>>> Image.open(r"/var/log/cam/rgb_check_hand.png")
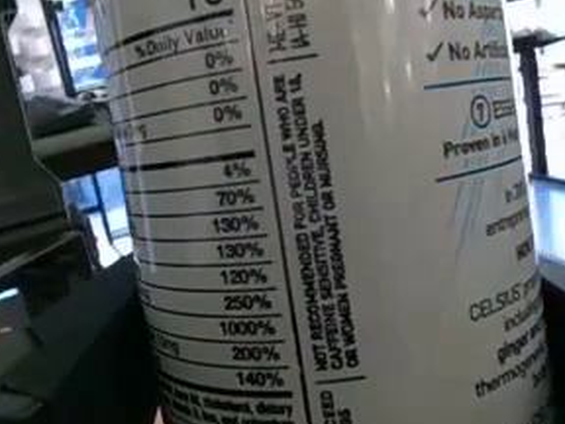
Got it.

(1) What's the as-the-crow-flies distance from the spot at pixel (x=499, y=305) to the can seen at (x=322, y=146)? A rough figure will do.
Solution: 0.03 m
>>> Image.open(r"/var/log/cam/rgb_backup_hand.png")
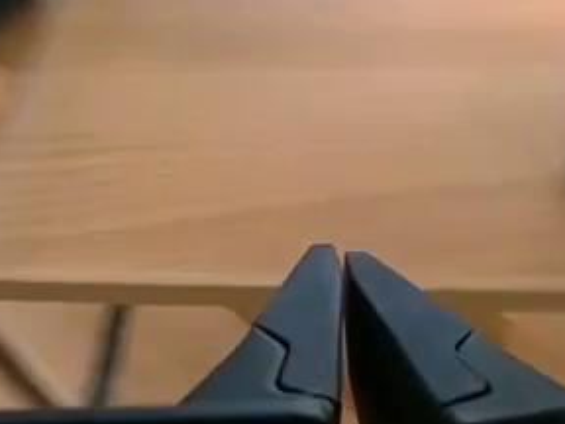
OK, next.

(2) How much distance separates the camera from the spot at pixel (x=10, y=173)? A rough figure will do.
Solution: 0.20 m
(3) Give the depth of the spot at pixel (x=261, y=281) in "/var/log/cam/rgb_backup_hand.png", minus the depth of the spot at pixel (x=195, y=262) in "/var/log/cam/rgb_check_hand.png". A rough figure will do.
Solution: 0.10 m
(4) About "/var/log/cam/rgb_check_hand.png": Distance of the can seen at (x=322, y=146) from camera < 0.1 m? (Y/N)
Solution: Y
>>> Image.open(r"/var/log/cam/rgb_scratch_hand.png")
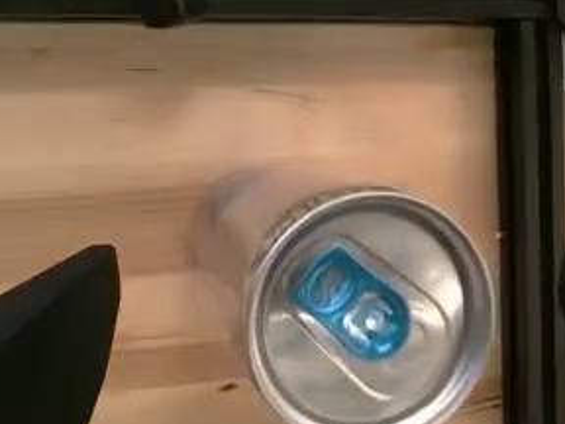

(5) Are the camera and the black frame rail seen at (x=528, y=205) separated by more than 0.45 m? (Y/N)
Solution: N
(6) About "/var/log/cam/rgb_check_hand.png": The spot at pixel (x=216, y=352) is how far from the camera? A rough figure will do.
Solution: 0.08 m
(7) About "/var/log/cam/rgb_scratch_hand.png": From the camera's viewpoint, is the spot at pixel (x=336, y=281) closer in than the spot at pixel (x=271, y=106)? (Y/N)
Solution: Y
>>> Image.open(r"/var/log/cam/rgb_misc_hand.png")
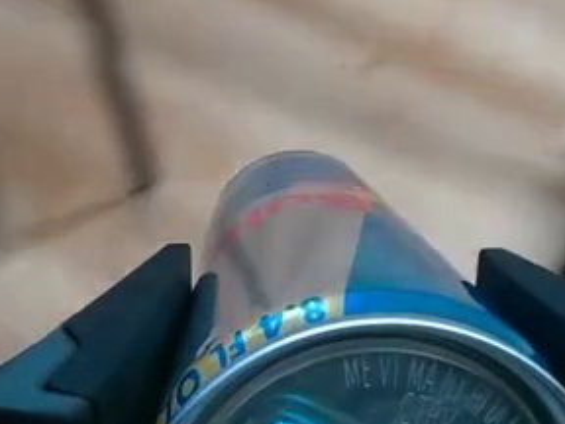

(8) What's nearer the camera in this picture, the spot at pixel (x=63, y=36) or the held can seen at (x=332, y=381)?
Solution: The held can seen at (x=332, y=381)
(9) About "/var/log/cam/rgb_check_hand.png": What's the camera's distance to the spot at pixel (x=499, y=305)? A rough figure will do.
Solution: 0.08 m
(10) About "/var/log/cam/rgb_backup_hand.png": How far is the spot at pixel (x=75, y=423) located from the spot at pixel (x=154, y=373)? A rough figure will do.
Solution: 0.30 m
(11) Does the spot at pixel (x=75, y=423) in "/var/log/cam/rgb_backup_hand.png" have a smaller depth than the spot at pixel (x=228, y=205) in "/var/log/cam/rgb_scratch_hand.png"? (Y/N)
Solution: Y
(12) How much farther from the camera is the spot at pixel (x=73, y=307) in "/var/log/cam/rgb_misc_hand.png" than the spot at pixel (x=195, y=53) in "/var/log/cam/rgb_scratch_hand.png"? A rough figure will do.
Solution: 0.10 m
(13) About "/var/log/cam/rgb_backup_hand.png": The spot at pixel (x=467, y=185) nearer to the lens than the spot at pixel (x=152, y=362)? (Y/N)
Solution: Y
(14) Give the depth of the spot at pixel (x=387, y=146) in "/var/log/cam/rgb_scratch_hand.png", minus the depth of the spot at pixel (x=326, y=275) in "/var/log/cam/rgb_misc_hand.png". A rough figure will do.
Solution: 0.19 m
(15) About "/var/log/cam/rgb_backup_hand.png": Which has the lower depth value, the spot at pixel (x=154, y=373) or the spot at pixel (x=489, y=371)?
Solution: The spot at pixel (x=489, y=371)
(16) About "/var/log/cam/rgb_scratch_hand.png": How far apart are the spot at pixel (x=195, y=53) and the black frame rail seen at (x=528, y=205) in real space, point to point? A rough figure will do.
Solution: 0.15 m
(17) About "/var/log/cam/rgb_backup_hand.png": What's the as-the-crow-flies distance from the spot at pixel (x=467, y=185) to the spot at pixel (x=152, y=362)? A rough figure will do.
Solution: 0.20 m
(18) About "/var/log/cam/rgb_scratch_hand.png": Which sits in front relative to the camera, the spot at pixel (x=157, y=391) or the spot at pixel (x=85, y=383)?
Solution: The spot at pixel (x=85, y=383)
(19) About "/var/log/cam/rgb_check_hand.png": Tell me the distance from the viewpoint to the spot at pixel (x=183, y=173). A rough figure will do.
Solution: 0.07 m
